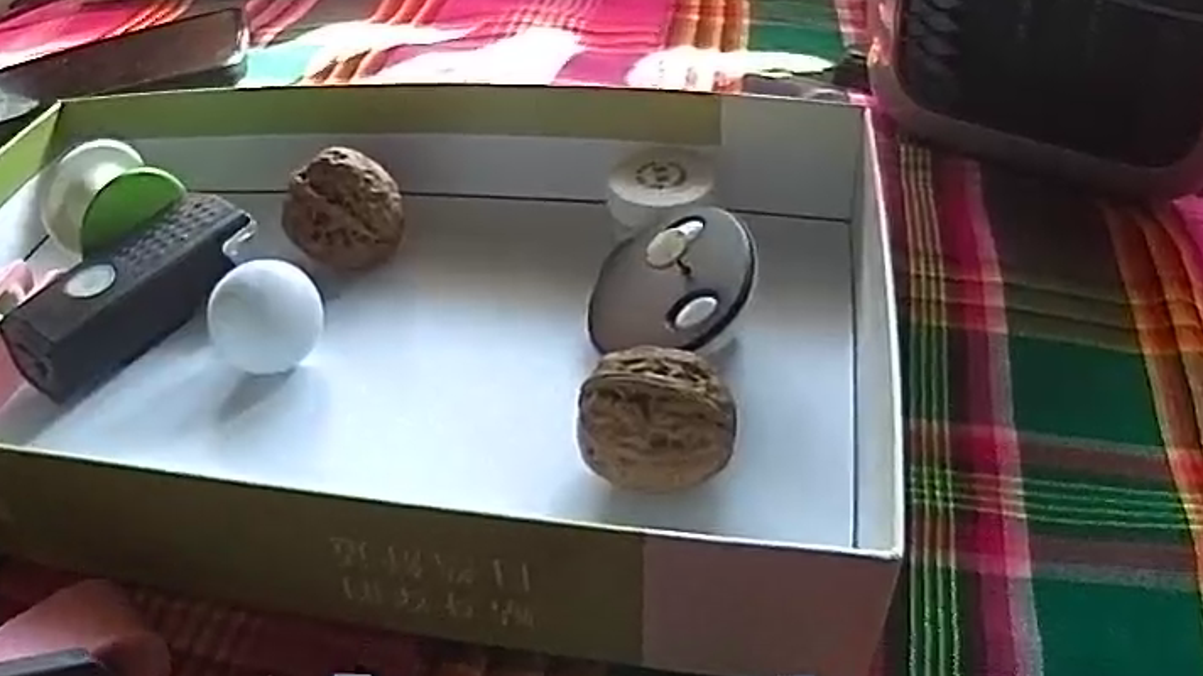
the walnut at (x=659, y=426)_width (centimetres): 2.9
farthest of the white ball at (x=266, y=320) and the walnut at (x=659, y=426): white ball
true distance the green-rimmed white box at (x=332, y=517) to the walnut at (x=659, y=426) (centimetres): 6.2
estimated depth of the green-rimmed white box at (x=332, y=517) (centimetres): 15.9
